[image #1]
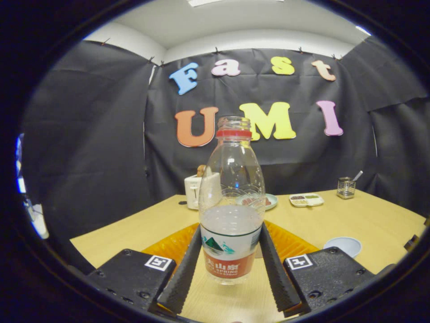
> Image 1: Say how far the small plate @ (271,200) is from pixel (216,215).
roughly 61.4 cm
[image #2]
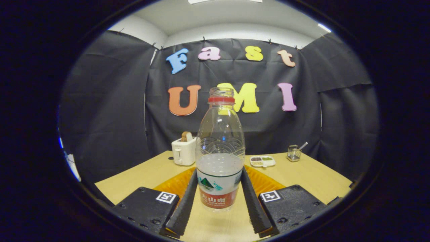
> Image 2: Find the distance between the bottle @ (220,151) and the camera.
roughly 9.6 cm
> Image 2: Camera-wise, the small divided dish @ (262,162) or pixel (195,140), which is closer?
the small divided dish @ (262,162)
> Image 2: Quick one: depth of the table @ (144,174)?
roughly 40.1 cm
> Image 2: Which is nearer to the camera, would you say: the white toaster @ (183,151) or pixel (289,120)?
the white toaster @ (183,151)
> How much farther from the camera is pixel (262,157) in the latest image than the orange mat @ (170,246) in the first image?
57.5 cm
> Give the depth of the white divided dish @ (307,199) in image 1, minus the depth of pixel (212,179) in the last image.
46.6 cm
